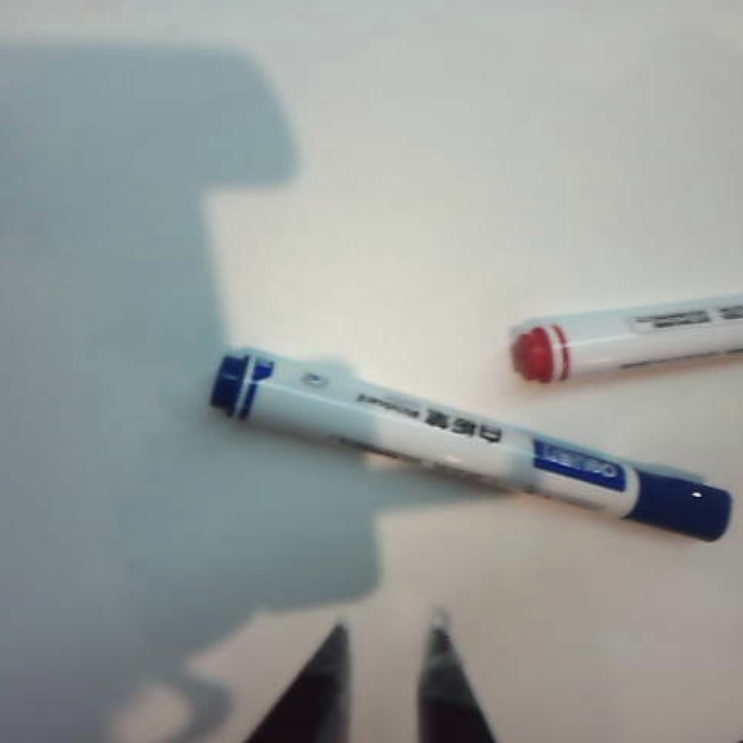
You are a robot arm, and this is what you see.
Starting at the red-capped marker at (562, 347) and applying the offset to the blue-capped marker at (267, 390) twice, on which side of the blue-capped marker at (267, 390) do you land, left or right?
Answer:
Left.
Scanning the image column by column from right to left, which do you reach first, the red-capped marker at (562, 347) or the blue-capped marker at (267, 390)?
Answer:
The red-capped marker.
